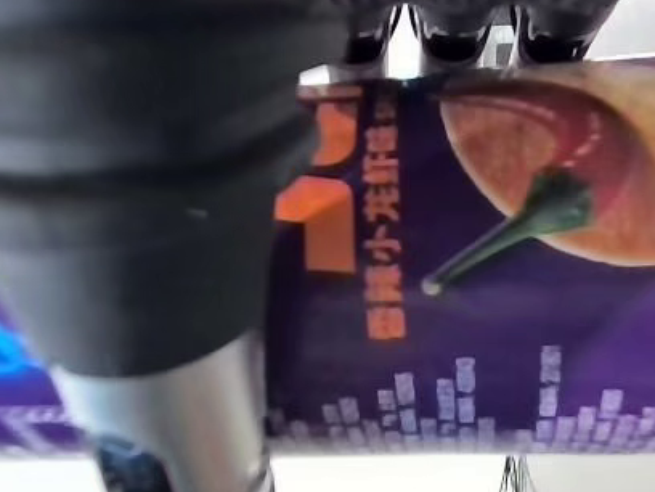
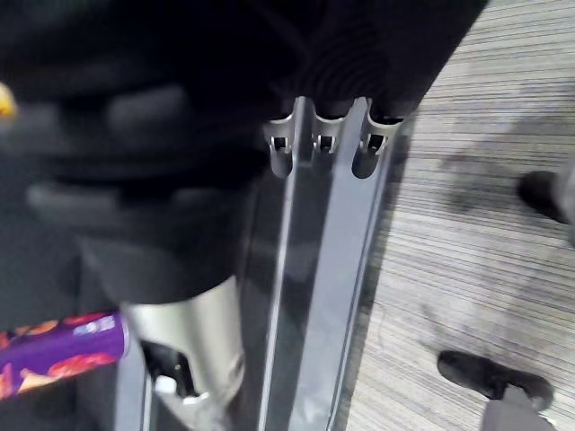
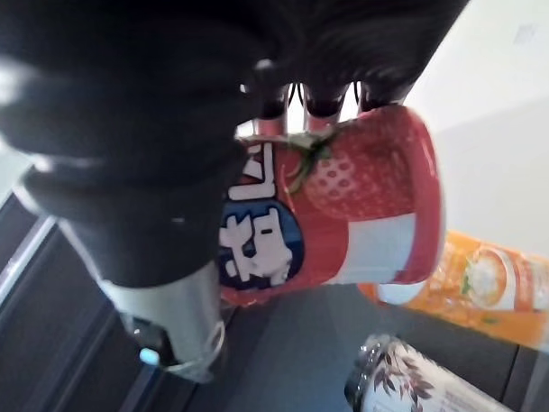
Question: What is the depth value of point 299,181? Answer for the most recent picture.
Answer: It's roughly 9 cm from the lens.

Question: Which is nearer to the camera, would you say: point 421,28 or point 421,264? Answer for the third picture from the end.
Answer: It looks like point 421,264 is nearer.

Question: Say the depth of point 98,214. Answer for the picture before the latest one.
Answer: Point 98,214 sits about 7 cm away.

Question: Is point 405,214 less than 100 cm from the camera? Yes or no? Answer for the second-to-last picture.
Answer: yes

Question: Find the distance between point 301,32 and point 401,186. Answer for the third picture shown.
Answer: I get 5 cm.

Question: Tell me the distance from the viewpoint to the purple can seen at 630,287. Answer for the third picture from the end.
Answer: Roughly 7 cm from the viewpoint.

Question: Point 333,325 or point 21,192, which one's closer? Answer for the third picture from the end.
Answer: Point 21,192 is the nearer one.

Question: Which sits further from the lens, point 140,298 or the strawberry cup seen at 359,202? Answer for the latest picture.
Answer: It would be the strawberry cup seen at 359,202.

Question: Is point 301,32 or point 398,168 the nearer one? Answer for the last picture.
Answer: That's point 301,32.

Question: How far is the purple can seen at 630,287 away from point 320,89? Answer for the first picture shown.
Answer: It comes to 6 cm.

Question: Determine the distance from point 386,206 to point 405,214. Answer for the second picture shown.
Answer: roughly 4 cm

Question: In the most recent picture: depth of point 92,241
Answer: Around 6 cm.

